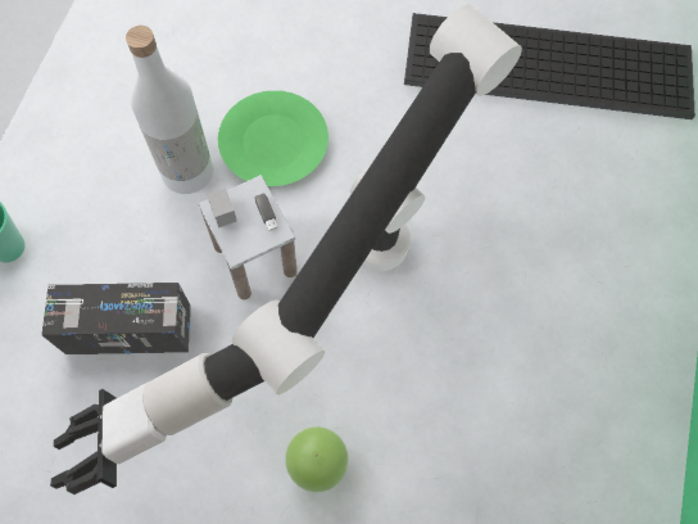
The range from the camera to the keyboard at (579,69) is 1.141 m.
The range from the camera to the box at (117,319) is 0.898 m.
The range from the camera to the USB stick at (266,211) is 0.906 m.
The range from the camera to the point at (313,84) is 1.139 m.
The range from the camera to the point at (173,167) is 0.991 m.
